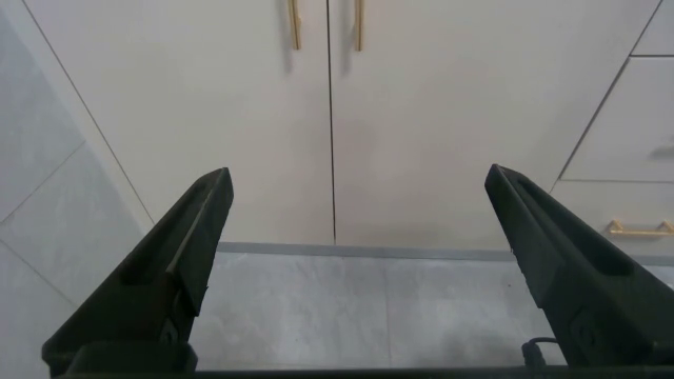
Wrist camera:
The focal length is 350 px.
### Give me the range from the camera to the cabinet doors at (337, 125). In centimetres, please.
It's 55.6 centimetres away.

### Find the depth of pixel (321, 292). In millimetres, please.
Approximately 831 millimetres.

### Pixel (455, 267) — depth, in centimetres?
Somewhere near 86.6 centimetres.

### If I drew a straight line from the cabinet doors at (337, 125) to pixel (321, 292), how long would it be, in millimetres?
About 447 millimetres apart.

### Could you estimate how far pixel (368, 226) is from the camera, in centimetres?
About 73.2 centimetres from the camera.

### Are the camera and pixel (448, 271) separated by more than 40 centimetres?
Yes

